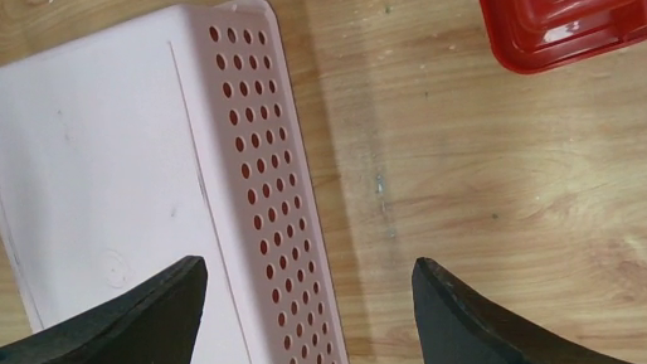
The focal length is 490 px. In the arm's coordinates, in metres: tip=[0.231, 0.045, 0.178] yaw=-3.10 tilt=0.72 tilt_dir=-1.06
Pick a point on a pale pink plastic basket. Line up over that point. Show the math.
Pale pink plastic basket: at (137, 146)
Where the gripper would land: (416, 179)
Gap right in the picture ≈ -0.137 m
Gap up in the picture ≈ 0.022 m
Picture right, in the arm's axes = (cos(yaw), sin(yaw)) = (cos(-3.10), sin(-3.10)) = (-0.999, -0.042)
Picture up, in the arm's axes = (-sin(yaw), cos(yaw)) = (0.042, -0.999)
Move = gap right × picture right + gap up × picture up = -0.137 × (-0.999, -0.042) + 0.022 × (0.042, -0.999) = (0.138, -0.016) m
Target = tip + move = (0.231, 0.045) + (0.138, -0.016) = (0.369, 0.029) m
Length of the move = √(0.138² + (-0.016)²) = 0.139 m
Lined up already (within 0.02 m)? 0.139 ≥ 0.02, so no
